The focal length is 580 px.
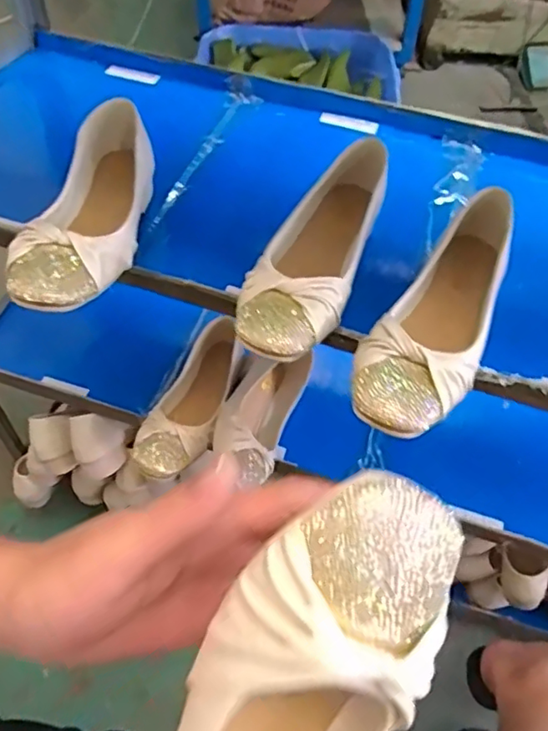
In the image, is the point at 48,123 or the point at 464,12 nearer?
the point at 48,123

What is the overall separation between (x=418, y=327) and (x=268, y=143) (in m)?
0.344

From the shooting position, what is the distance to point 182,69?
73.9cm

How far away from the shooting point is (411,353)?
0.415m

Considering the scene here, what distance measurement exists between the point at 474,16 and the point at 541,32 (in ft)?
0.738

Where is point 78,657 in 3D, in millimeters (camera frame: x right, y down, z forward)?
(-87, 130, 257)

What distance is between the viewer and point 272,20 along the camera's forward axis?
1.907m

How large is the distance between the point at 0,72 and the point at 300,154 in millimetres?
389

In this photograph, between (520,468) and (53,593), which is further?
(520,468)

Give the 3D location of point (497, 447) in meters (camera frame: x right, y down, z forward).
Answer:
(0.326, 0.120, 0.840)

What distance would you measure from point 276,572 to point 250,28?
1.967 m

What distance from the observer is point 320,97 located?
2.351 feet

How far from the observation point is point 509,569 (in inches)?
31.33

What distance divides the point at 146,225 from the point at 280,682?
0.469 metres

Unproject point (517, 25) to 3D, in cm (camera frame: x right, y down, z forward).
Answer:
(78.7, -109.8, 186.2)

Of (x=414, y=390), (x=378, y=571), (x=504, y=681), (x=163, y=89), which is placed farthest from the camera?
(x=163, y=89)

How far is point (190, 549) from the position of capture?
24.6 cm

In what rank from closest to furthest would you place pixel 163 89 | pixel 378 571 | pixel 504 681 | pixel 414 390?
pixel 378 571 < pixel 414 390 < pixel 504 681 < pixel 163 89

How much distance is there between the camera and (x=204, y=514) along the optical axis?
21.5 cm

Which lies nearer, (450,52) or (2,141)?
(2,141)

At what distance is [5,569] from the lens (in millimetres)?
254

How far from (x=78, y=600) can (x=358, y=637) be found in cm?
10.9

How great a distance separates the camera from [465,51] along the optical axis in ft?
6.324
